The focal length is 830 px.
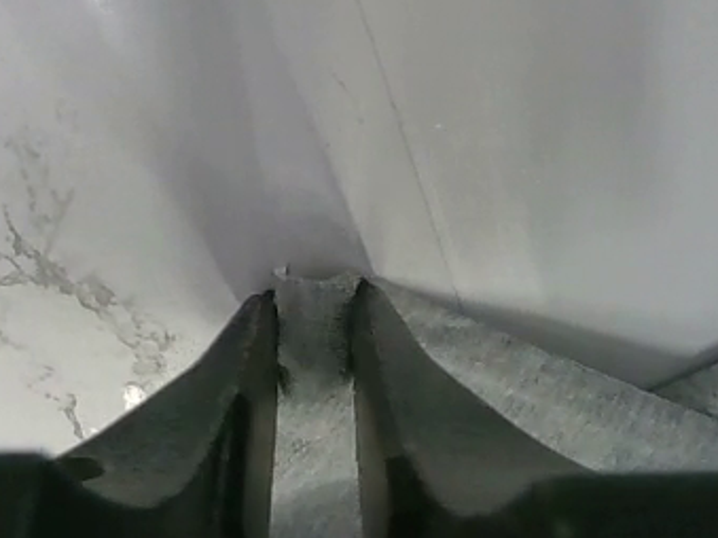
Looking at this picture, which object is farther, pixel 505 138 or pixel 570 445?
pixel 570 445

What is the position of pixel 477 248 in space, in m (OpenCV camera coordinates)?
(0.020, -0.004, 0.146)

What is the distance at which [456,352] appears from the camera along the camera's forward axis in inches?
6.21

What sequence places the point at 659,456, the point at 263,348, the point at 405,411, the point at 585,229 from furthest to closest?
the point at 659,456
the point at 585,229
the point at 263,348
the point at 405,411

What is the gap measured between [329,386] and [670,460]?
6.7 cm

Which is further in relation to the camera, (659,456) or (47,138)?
(659,456)

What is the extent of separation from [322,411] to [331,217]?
49mm

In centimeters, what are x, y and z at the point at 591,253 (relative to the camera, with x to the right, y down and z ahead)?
(4.1, -0.3, 15.0)

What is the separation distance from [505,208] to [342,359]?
4.3 cm

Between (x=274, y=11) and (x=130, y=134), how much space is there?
2.9cm

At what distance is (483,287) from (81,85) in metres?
0.079

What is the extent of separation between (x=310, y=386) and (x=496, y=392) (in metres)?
0.036

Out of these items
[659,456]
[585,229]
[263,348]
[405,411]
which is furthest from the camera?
[659,456]

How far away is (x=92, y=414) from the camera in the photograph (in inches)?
6.61

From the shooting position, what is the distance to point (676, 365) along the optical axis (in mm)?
175

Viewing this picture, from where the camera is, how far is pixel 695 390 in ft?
0.576

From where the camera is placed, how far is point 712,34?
12.0 cm

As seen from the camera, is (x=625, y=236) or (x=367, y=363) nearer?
(x=367, y=363)

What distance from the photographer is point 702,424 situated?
0.556 ft

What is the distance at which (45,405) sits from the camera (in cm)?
16.5

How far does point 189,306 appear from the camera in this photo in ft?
0.487

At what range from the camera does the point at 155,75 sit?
115 millimetres

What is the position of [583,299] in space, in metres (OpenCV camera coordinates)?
(0.042, 0.006, 0.158)
